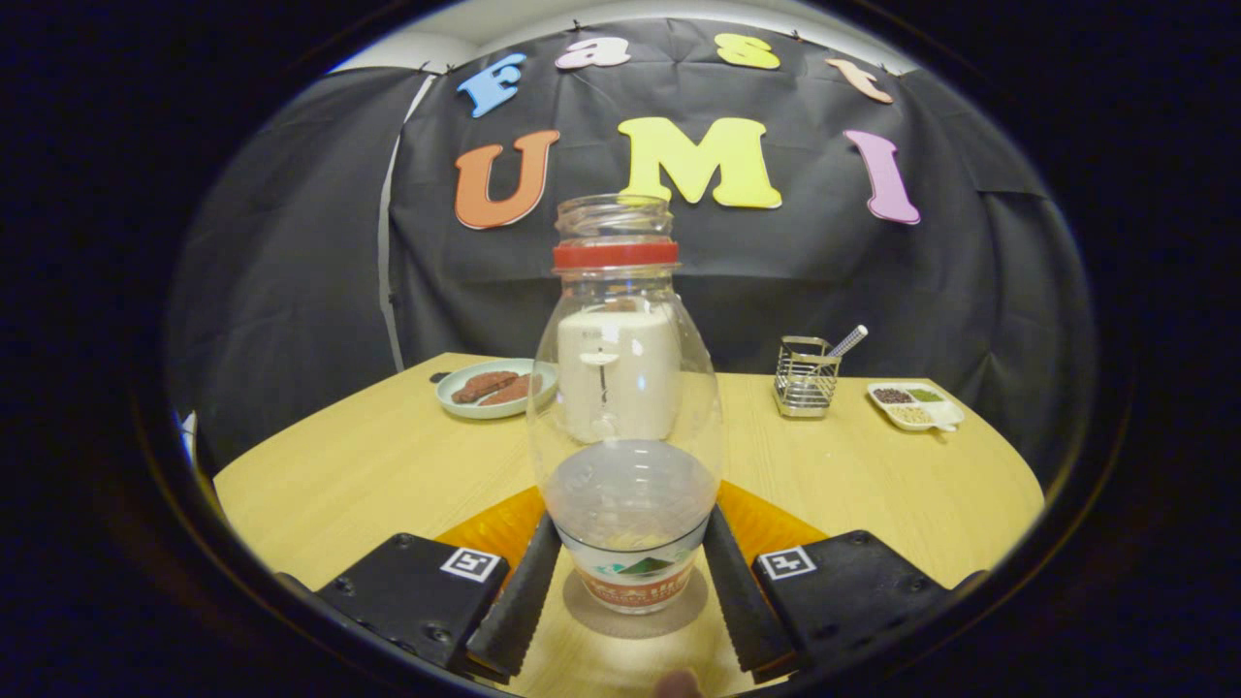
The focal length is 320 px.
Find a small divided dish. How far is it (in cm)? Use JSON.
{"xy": [898, 410], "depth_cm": 32.8}
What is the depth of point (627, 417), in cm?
8.2
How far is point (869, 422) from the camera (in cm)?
33.8
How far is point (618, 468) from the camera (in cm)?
8.3
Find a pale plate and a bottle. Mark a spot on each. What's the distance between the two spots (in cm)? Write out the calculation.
Pale plate: pixel (467, 410), depth: about 38.5 cm
Bottle: pixel (626, 432), depth: about 8.2 cm
Difference across the image: about 22.4 cm
Depth difference = 38.5 - 8.2 = 30.3 cm
Distance = sqrt(difference across the image^2 + depth difference^2) = sqrt(22.4^2 + 30.3^2) = 37.7 cm
